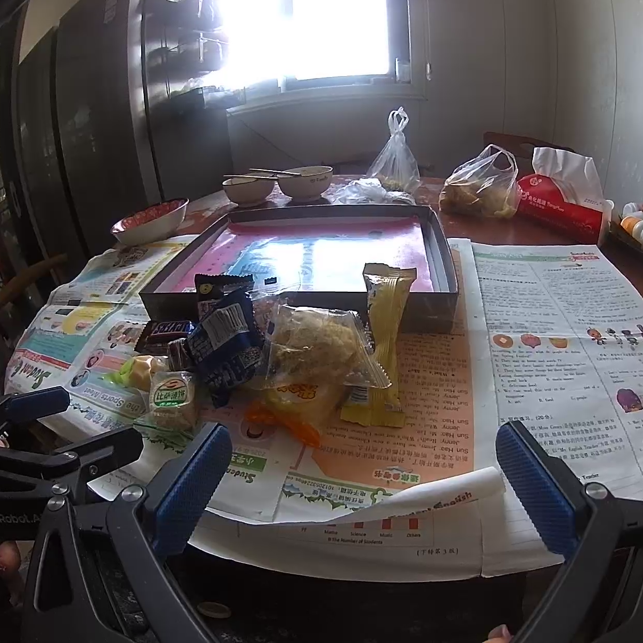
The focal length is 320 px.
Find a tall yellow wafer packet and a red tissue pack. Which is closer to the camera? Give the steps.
Tall yellow wafer packet: at (386, 338), depth ~ 20.2 cm
Red tissue pack: at (559, 203), depth ~ 43.5 cm
Depths: 20.2 < 43.5
Answer: tall yellow wafer packet
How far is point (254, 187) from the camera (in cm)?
55.1
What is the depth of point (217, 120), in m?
1.062
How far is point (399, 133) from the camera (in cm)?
53.1
